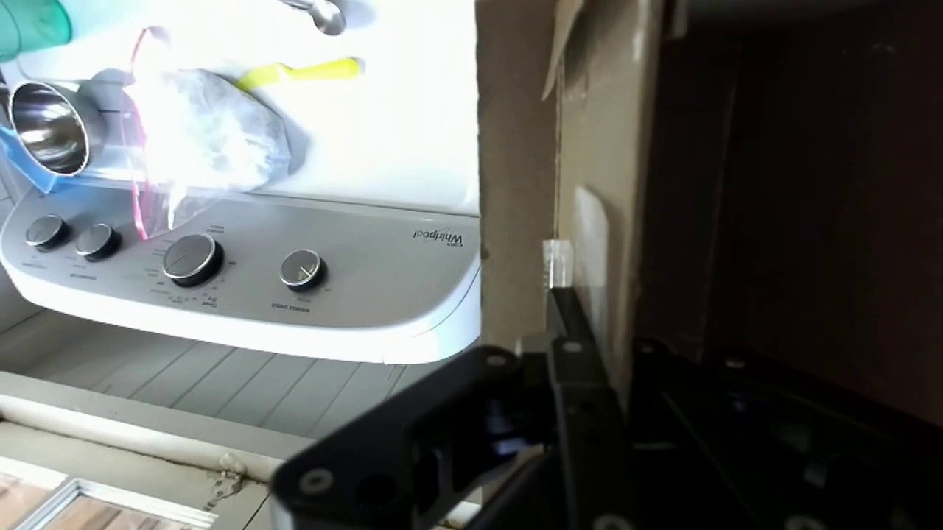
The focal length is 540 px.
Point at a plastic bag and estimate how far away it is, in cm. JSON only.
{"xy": [214, 135], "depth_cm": 68.5}
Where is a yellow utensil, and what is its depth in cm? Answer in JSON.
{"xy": [270, 74], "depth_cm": 66.4}
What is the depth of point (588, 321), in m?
0.143
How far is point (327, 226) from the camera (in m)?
0.698
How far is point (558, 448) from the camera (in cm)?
8.9
